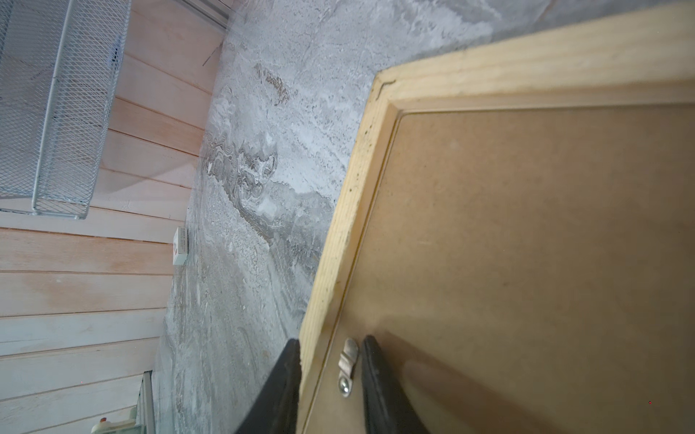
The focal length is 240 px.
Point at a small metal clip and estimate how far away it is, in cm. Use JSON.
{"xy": [351, 350], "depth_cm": 10.6}
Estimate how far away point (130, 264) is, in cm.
48.9
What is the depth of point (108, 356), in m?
0.493
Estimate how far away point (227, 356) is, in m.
0.224
